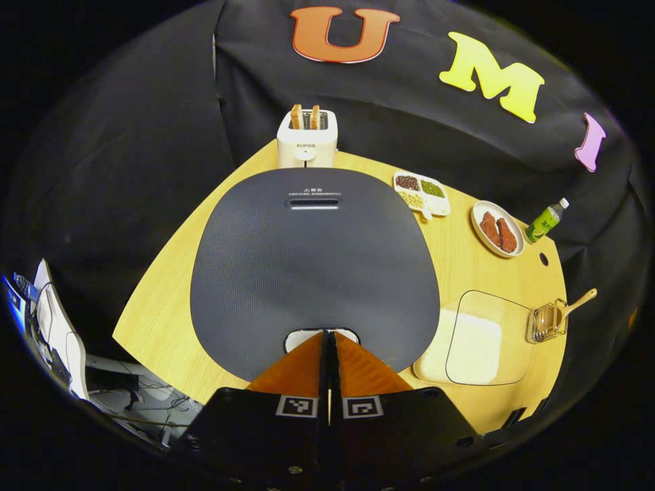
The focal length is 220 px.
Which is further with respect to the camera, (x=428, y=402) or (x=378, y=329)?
(x=378, y=329)

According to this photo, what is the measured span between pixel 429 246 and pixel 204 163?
2.573 ft

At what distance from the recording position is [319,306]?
144 mm

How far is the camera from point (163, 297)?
0.970ft

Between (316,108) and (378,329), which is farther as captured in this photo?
(316,108)

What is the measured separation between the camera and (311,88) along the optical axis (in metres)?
0.47

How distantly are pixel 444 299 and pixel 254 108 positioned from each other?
81.7 cm

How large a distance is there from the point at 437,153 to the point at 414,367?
0.64m

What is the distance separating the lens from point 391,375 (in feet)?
0.28

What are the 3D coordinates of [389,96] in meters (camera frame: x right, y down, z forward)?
(0.165, -0.469, 0.450)

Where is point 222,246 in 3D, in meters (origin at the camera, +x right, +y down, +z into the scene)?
(-0.085, 0.001, 0.161)

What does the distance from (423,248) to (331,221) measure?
8.3cm

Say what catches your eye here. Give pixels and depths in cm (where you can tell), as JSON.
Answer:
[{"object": "dark grey rice cooker", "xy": [312, 262], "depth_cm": 16.1}, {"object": "wire chopstick holder", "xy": [544, 322]}, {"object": "white button", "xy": [297, 340], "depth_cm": 13.0}, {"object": "green bottle", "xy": [546, 220]}, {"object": "wooden spoon", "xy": [580, 301]}, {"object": "white toaster", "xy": [308, 140], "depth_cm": 34.8}]

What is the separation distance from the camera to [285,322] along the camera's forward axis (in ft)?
0.45

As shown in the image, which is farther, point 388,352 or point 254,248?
point 254,248

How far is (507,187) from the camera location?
0.52 meters

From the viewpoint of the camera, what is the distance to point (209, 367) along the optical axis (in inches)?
9.69

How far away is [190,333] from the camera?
0.891 feet
